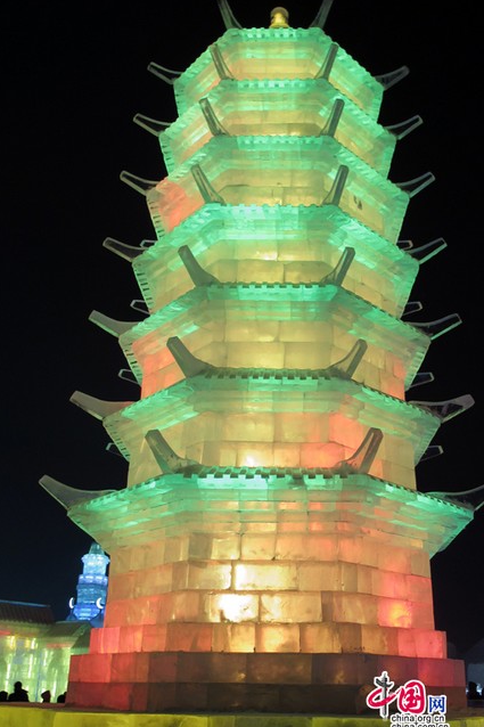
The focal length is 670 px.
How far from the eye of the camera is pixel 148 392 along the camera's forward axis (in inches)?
496

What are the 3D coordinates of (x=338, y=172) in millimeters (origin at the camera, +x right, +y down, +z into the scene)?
(1695, -3335, 11785)

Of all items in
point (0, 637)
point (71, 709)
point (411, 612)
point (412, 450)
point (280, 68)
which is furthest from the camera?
point (0, 637)

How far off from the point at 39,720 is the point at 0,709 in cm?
88

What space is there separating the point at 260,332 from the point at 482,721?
21.7 ft

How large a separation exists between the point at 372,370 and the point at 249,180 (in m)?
4.37

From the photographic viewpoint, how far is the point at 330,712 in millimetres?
7988

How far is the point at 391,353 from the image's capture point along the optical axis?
12.5 metres

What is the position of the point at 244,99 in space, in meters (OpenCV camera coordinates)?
(0.05, -5.40, 13.89)

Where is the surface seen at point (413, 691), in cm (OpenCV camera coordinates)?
(194, 370, 744)

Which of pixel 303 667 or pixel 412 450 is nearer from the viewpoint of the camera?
pixel 303 667

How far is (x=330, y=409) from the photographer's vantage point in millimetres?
10594

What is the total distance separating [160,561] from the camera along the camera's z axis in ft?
34.0

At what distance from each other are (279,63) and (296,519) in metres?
9.89

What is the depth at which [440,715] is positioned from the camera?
7.14m

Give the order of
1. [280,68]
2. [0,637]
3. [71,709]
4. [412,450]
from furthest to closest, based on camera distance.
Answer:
[0,637], [280,68], [412,450], [71,709]

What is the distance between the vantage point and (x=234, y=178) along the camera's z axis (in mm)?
13009

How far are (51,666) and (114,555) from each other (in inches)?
1161

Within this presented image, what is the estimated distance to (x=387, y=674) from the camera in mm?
8382

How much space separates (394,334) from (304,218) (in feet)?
8.74

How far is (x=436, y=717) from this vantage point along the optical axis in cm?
709

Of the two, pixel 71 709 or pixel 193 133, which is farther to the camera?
pixel 193 133

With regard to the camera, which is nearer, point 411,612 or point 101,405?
point 411,612
